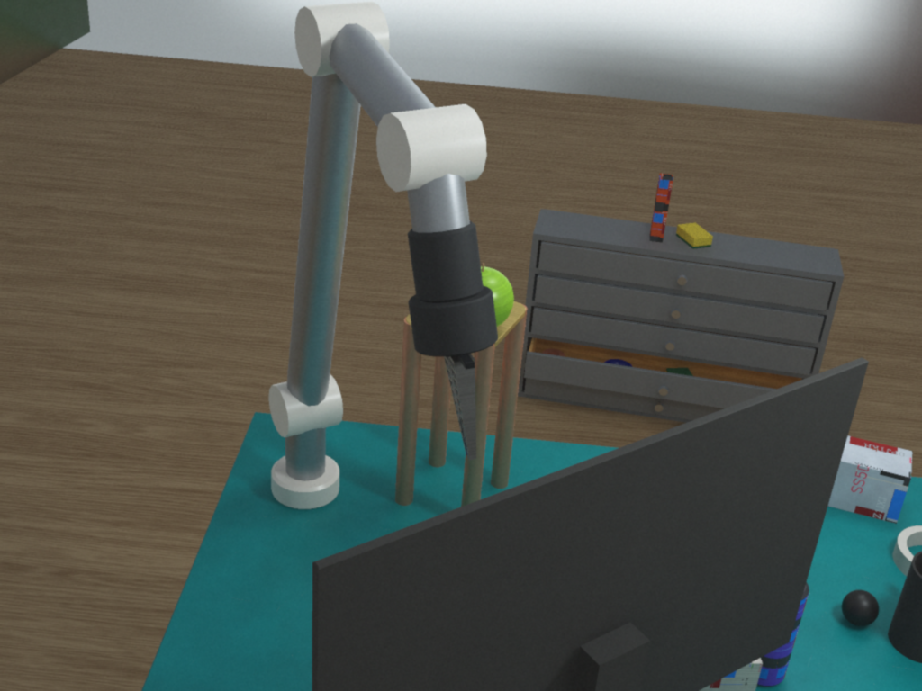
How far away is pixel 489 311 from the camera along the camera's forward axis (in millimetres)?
1058

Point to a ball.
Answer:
(860, 607)

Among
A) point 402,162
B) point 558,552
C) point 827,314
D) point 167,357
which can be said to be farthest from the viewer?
point 167,357

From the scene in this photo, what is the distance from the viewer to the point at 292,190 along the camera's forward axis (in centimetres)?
461.9

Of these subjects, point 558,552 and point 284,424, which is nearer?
point 558,552

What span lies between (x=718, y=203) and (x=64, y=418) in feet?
9.036

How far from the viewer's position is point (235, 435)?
3.183 meters

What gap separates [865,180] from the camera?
5.126 metres

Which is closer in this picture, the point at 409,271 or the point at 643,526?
the point at 643,526

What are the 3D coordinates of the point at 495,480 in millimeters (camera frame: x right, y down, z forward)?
(47, 183, 1601)

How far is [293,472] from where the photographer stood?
1.532 meters

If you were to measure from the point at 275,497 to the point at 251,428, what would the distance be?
0.172 metres

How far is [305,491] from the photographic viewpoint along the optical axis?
59.86 inches

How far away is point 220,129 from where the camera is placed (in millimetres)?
5133

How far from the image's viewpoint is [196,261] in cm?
404.6

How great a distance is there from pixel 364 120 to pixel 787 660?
4.340 m

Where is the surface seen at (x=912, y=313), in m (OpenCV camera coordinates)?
(1.552, -0.110, 4.071)

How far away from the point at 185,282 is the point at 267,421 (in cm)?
231.8
